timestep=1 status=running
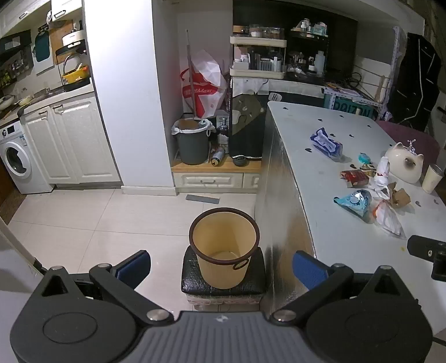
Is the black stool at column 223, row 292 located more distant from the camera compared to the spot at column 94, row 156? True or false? false
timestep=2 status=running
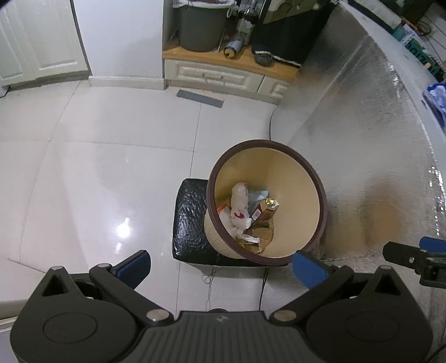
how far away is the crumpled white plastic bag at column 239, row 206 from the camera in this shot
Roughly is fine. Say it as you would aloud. fifty-six centimetres
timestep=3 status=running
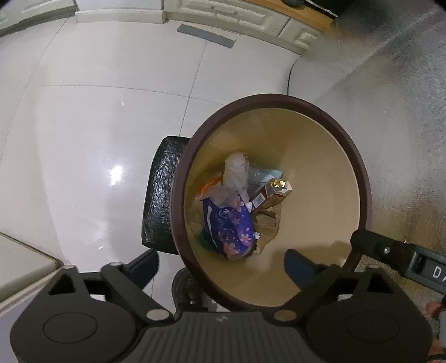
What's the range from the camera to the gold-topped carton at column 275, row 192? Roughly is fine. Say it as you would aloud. thirty-nine centimetres
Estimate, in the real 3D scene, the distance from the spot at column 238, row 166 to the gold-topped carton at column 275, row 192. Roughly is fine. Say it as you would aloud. nine centimetres
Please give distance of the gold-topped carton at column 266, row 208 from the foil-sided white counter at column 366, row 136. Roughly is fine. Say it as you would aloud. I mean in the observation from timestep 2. thirty-two centimetres
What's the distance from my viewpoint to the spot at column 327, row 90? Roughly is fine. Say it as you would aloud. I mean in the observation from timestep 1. one hundred nine centimetres
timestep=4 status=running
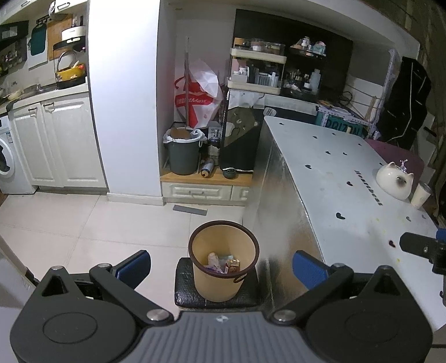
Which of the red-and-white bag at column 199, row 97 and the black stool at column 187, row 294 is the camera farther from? the red-and-white bag
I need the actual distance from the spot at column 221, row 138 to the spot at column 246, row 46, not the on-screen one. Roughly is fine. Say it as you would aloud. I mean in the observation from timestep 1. sixty-seven centimetres
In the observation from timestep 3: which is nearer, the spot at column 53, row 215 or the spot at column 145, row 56 the spot at column 53, row 215
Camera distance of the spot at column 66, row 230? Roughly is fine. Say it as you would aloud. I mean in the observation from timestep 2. seventy-two centimetres
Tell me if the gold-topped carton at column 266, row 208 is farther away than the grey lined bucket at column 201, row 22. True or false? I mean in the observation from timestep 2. false
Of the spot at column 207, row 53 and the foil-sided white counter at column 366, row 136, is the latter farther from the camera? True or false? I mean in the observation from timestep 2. false
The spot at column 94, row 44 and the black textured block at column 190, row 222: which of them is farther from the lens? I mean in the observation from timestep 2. the spot at column 94, row 44
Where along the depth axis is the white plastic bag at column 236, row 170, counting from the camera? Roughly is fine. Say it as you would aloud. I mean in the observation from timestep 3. thirty-eight centimetres
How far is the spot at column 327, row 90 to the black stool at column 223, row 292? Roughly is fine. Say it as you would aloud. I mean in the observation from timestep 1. one hundred twenty-two centimetres
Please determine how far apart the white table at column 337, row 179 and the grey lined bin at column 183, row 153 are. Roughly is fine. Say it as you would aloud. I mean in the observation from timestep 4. ninety-five centimetres
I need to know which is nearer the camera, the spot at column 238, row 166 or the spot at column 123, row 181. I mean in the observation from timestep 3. the spot at column 238, row 166
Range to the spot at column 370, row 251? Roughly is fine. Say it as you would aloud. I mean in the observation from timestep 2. thirty-three centimetres
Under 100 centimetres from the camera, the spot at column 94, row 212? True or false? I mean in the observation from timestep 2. true
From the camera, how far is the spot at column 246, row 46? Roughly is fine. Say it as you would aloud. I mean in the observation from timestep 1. one hundred sixteen centimetres
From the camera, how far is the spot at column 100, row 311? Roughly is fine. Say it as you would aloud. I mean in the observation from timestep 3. five centimetres
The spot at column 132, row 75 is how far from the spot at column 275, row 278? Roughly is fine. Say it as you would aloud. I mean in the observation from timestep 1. one hundred twenty-five centimetres
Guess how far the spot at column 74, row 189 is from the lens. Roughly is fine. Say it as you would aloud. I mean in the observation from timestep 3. sixty-one centimetres
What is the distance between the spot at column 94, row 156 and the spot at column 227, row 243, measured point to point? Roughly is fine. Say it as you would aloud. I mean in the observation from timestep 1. one hundred twenty-three centimetres
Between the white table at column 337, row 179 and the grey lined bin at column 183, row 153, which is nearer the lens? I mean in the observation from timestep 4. the white table
